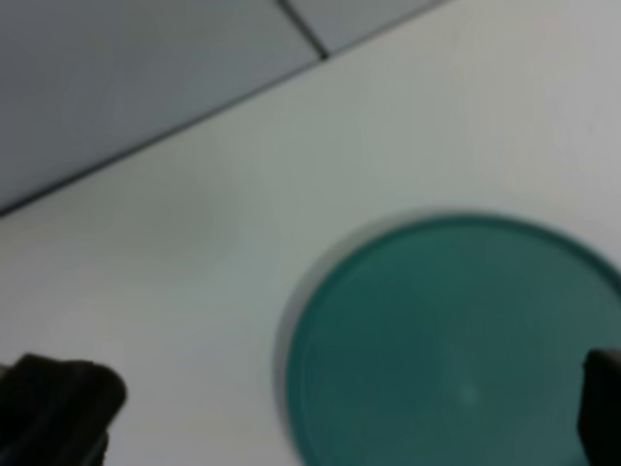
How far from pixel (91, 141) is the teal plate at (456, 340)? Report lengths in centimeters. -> About 25.7 cm.
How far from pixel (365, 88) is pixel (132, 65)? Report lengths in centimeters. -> About 13.9 cm.
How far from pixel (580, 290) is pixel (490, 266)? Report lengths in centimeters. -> About 5.2 cm.
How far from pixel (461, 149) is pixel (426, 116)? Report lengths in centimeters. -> About 2.9 cm.
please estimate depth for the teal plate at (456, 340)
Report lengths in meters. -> That's 0.353 m.
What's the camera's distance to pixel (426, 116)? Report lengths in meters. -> Pixel (426, 116) sits about 0.364 m away.
